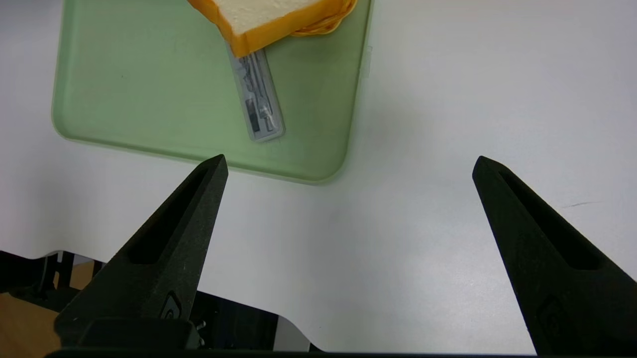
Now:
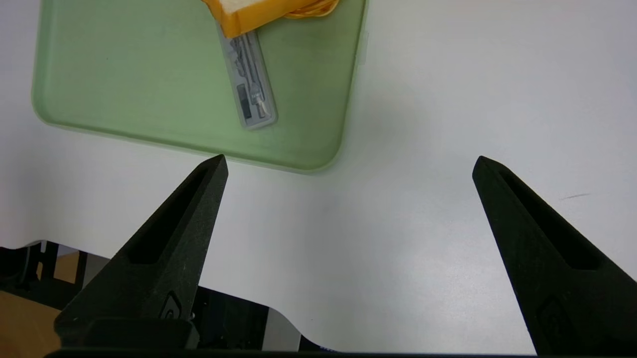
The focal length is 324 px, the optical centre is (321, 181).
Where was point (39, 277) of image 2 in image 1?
[55, 286]
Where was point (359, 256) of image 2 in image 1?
[365, 264]
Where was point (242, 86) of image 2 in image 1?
[250, 101]
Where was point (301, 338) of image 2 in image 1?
[310, 346]
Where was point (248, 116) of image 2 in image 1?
[256, 129]
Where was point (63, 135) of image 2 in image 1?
[81, 150]
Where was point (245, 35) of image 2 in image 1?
[253, 53]
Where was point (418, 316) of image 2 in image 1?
[425, 324]
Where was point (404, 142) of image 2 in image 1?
[408, 152]
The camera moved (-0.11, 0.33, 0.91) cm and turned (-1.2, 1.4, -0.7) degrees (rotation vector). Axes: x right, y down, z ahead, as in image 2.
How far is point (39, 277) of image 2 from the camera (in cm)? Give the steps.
Match in image 1: (55, 286)
Lens distortion: small
Corrected for the turn = (55, 286) rotated by (1.2, -1.4, 0.7) degrees = (42, 277)
Disparity in x = 42 - 39 = 3 px, too small to triangulate
Depth ≈ 54.0 cm
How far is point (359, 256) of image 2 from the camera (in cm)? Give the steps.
Match in image 1: (365, 264)
Lens distortion: small
Corrected for the turn = (365, 264) rotated by (1.2, -1.4, 0.7) degrees = (356, 257)
Disparity in x = 356 - 359 = -3 px, too small to triangulate
Depth ≈ 30.7 cm
